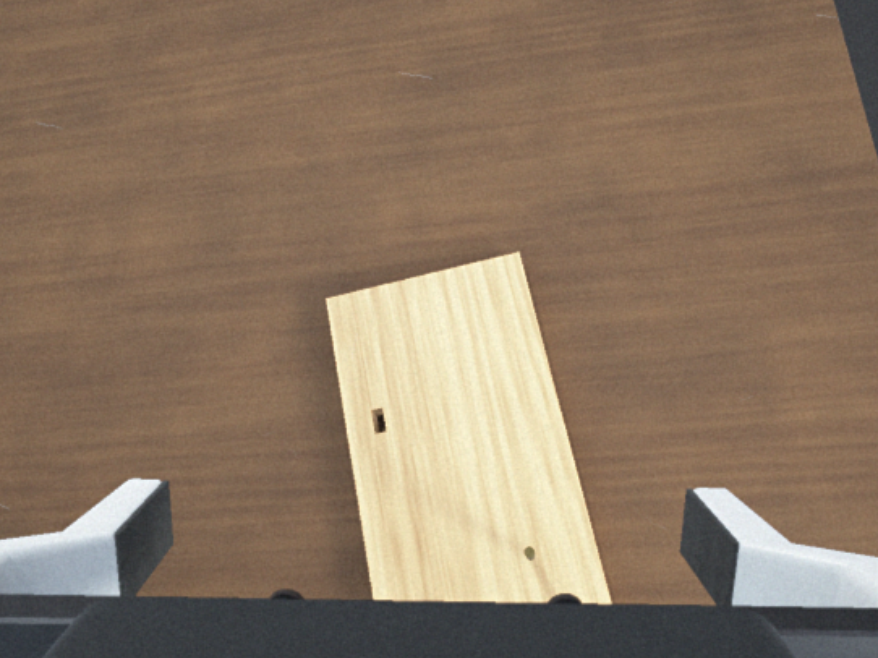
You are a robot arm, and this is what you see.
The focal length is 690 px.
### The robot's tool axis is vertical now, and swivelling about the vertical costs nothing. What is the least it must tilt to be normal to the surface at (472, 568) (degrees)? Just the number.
0

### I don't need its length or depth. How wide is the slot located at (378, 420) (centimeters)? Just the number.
0.6

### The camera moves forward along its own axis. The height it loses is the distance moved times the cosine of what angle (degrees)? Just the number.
21

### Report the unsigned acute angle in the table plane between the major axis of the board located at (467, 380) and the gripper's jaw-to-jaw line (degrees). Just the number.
78

